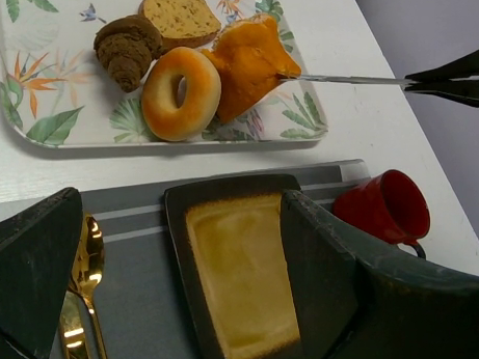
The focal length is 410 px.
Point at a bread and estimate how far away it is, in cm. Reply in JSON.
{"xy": [248, 66], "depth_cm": 43.0}
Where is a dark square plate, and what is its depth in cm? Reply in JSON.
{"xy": [243, 274], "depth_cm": 42.7}
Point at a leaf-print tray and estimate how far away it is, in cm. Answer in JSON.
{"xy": [26, 107], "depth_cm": 38.8}
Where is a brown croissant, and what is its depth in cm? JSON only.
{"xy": [124, 50], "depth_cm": 40.9}
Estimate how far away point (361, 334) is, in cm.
7.8
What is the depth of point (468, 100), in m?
0.393
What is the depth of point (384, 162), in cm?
67.5
